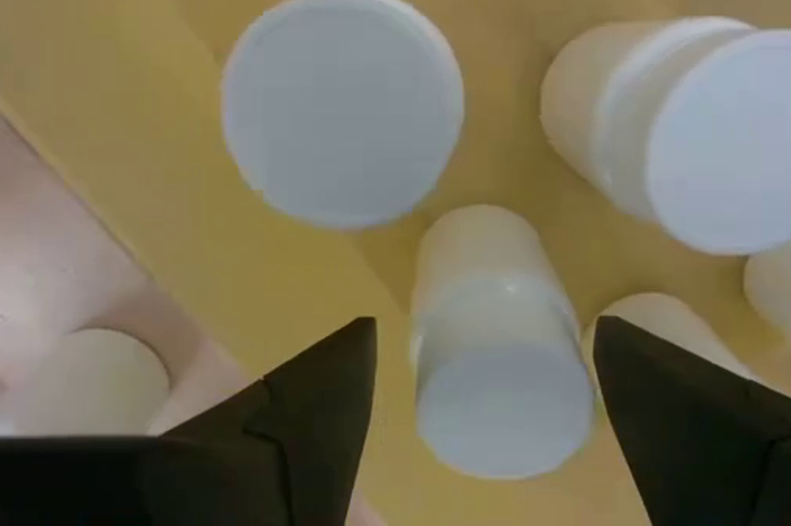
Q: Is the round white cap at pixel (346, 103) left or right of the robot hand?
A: Left.
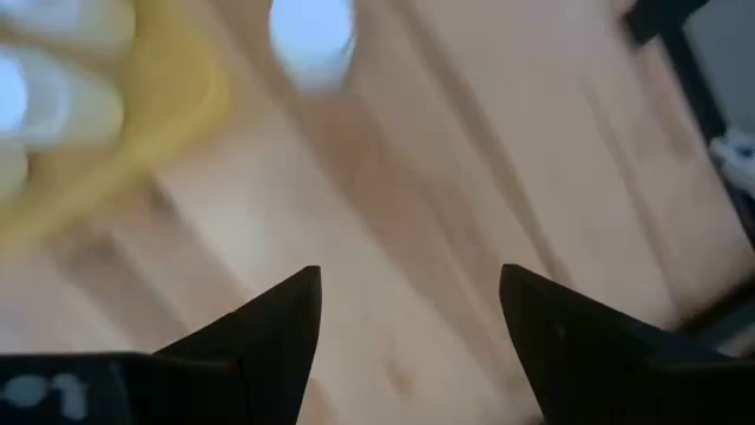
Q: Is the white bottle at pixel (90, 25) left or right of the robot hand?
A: Left.
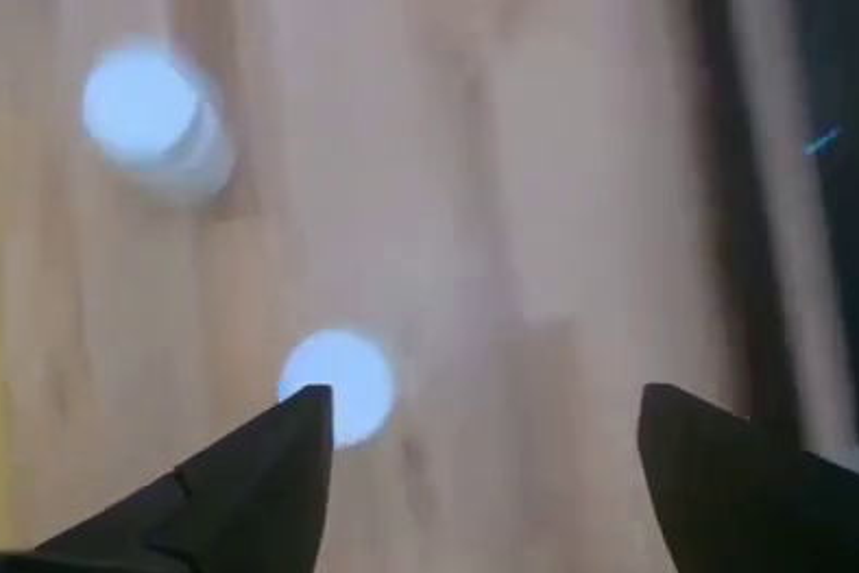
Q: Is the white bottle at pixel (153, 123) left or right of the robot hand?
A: Left.
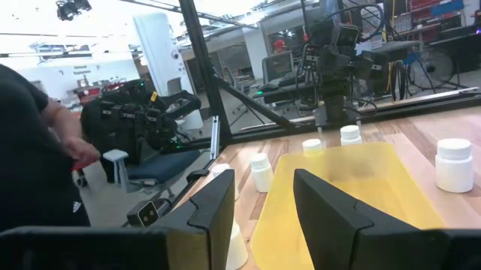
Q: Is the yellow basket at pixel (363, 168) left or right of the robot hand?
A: Right.
